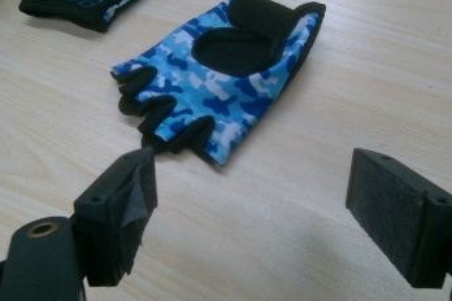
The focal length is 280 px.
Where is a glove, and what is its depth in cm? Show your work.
Position in the image: (205, 82)
Edge pixels: (141, 132), (320, 24)
Apparent size = √((320 - 141)² + (132 - 24)²) = 209 px
True size ≈ 11.6 cm
Distance = focal length × true size / apparent size = 280 × 11.6 / 209 = 15.5 cm
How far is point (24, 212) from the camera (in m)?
0.139
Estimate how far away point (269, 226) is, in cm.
12.6
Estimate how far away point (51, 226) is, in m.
0.063
